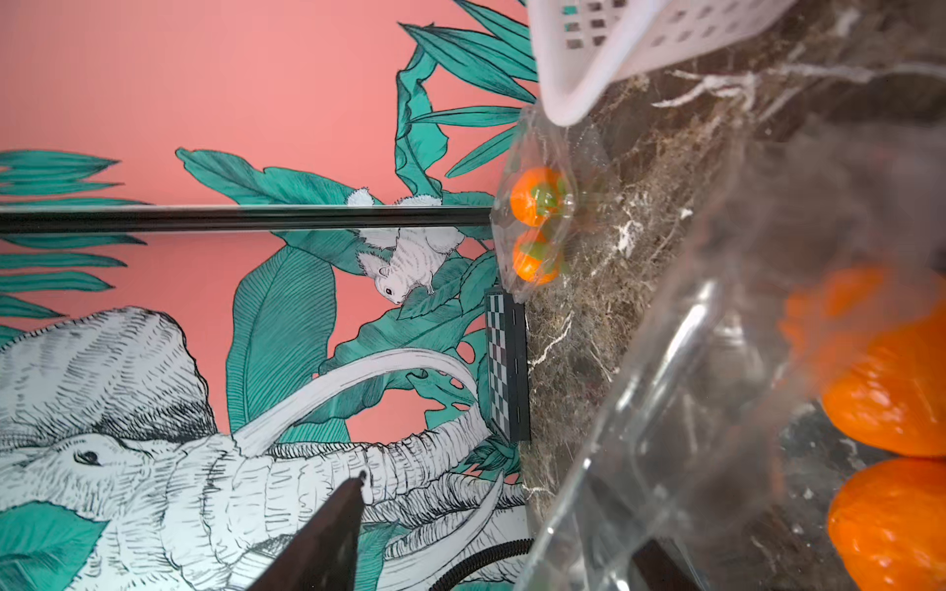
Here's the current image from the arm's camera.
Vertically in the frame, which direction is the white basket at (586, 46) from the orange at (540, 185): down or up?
Up
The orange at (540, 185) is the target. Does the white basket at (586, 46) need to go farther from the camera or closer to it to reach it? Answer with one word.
Farther
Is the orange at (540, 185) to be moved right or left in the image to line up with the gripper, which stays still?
Left
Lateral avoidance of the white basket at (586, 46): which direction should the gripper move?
Left
